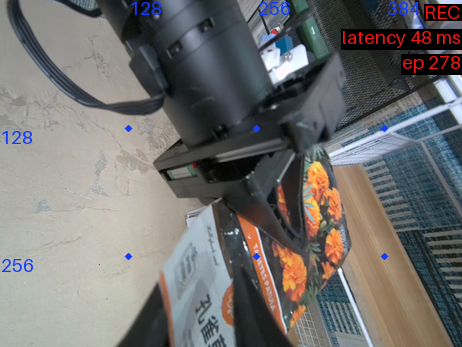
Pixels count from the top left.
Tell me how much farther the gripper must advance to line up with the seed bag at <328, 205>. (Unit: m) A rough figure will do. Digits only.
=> 0.07
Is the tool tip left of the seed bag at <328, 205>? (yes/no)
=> yes
